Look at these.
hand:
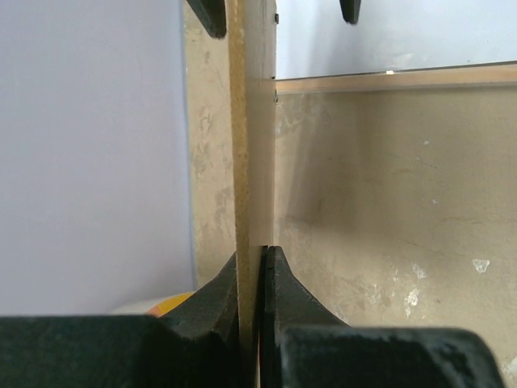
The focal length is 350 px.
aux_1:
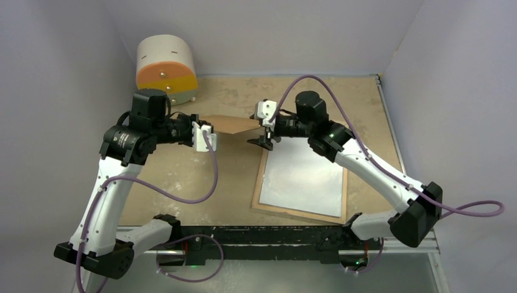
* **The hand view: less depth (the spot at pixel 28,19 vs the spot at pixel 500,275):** the spot at pixel 500,275
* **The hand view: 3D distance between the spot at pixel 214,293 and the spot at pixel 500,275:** 377 mm
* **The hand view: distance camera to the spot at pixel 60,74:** 583 mm
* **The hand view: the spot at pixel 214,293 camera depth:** 95 mm
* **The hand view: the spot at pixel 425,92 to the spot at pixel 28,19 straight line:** 591 mm
